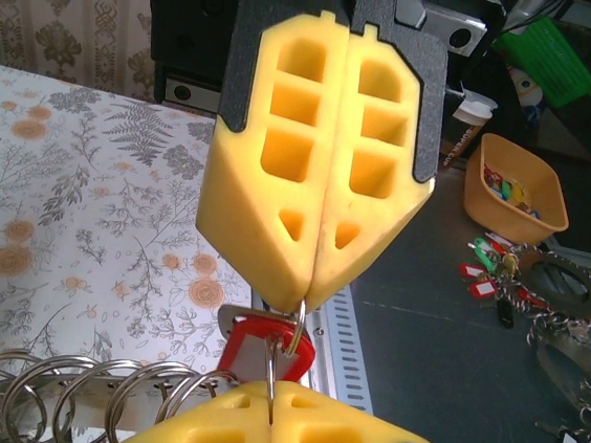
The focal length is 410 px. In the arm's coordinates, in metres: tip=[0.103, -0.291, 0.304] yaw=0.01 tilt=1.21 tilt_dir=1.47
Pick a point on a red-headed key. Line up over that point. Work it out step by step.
Red-headed key: at (235, 351)
Where the gripper would land: below the image
Error right in the image ~ -0.012 m
Error up in the image ~ 0.003 m
Image right, in the arm's axes = (cos(yaw), sin(yaw)) = (cos(0.01), sin(0.01)) = (1.000, 0.010)
Image up, in the arm's axes = (-sin(yaw), cos(yaw)) = (-0.010, 1.000)
Move = error right * image right + error up * image up = -0.012 * (1.000, 0.010) + 0.003 * (-0.010, 1.000) = (-0.012, 0.003) m
Target = tip + move = (0.103, -0.291) + (-0.012, 0.003) = (0.091, -0.288) m
Distance to move = sqrt((-0.012)**2 + 0.003**2) = 0.012 m
Lined up already (within 0.02 m)? 0.012 < 0.02, so yes
